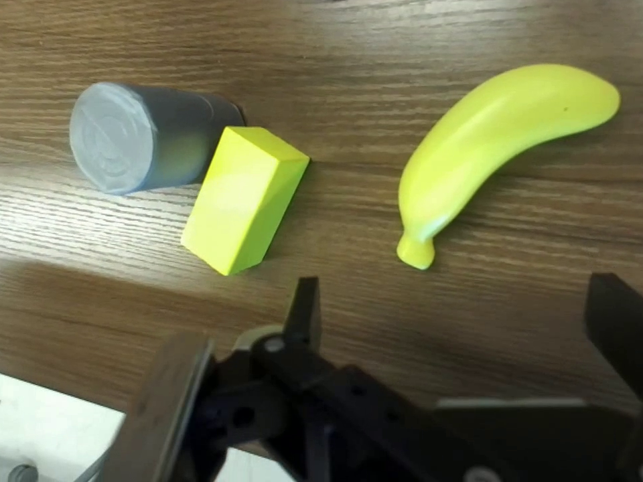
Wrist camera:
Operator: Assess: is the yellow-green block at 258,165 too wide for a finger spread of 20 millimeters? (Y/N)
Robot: Y
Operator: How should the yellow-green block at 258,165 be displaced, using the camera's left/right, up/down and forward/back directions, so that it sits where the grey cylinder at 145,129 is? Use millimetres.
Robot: 38 millimeters left, then 10 millimeters up, then 23 millimeters back
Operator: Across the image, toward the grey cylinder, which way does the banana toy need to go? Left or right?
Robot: left
